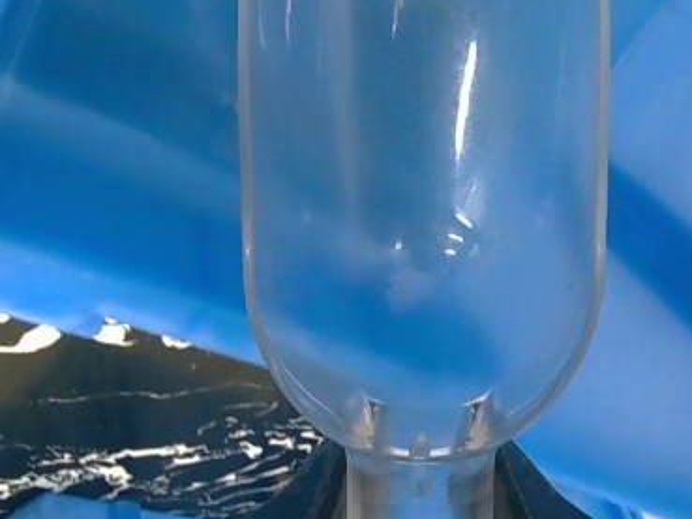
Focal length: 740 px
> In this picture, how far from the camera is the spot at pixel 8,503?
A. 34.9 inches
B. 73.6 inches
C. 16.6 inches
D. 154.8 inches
C. 16.6 inches
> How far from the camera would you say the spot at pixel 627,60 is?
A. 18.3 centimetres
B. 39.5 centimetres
A. 18.3 centimetres
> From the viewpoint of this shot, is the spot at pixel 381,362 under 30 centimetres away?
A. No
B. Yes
B. Yes
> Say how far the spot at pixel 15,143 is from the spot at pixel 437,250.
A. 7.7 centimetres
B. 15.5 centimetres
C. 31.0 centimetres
A. 7.7 centimetres
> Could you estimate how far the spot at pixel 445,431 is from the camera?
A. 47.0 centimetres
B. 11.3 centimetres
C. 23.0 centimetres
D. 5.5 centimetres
B. 11.3 centimetres
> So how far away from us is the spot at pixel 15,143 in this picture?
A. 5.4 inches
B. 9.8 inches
A. 5.4 inches
